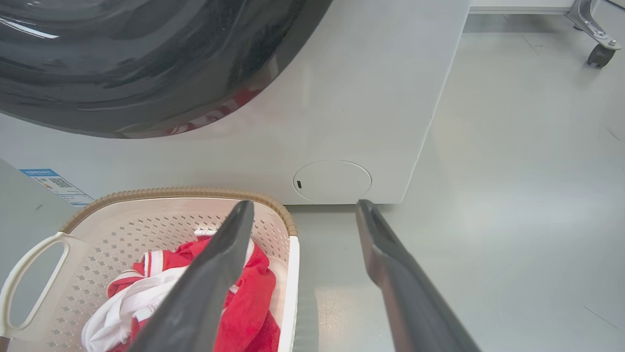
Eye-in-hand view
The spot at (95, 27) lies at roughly 22cm from the camera.
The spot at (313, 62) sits 24cm from the camera.
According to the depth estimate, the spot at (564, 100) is 56cm from the camera.
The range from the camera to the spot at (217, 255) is 8cm.
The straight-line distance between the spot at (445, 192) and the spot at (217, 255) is 44cm.
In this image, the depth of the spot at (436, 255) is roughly 37cm.
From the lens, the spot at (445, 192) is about 44cm away.
